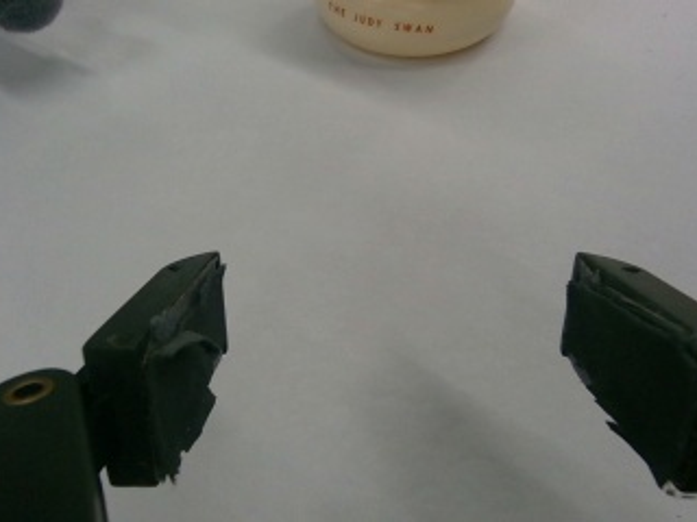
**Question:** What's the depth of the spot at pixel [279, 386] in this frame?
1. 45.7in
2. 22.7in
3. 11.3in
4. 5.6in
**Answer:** 4. 5.6in

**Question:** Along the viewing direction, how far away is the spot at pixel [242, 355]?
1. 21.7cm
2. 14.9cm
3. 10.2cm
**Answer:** 2. 14.9cm

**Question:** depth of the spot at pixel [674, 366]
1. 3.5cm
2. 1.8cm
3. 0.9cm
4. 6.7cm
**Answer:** 4. 6.7cm

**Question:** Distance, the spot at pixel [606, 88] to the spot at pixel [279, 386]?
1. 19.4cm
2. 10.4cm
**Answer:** 1. 19.4cm

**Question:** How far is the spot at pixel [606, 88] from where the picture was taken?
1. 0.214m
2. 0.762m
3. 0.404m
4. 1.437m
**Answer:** 1. 0.214m

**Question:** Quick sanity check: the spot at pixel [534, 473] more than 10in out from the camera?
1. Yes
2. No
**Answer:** 2. No

